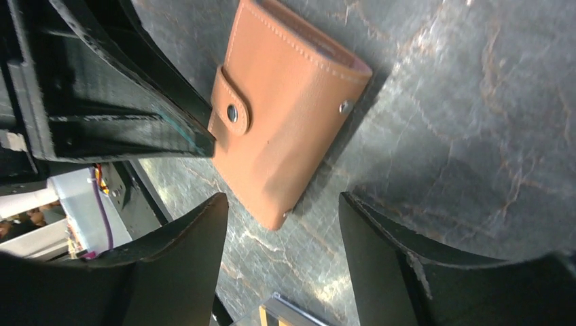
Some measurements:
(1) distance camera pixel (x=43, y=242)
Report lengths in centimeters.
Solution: 303.5 cm
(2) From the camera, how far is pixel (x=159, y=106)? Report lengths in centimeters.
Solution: 15.6 cm
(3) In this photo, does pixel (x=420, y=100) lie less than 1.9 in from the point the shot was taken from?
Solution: No
